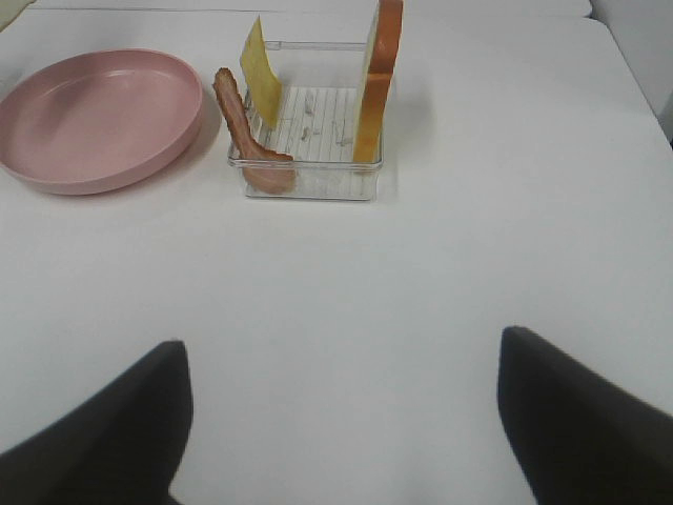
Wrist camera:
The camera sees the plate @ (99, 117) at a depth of 0.550m.
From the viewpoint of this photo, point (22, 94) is 0.549m away.
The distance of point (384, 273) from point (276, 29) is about 0.392m.
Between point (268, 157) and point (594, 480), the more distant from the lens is point (268, 157).
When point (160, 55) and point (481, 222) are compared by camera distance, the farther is point (160, 55).
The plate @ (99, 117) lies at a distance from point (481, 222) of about 0.399m.
